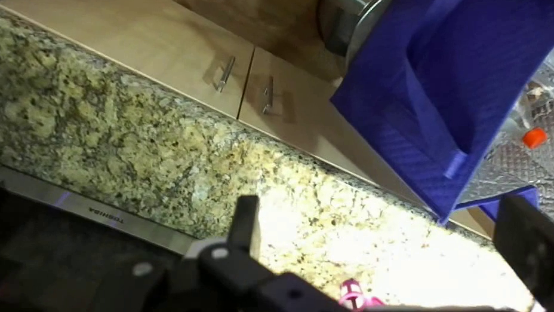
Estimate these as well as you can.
bag pixel: column 487, row 55
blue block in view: 0
spatial distance point column 284, row 27 to the orange-red cap @ column 534, row 137 (cm): 92
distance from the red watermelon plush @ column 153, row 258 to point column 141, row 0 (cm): Not in frame
